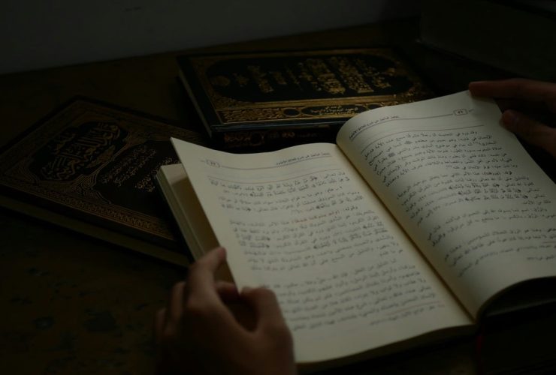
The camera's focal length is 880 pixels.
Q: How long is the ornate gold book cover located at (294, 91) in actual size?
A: About 8.9 inches.
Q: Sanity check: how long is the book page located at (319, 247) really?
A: About 9.6 inches.
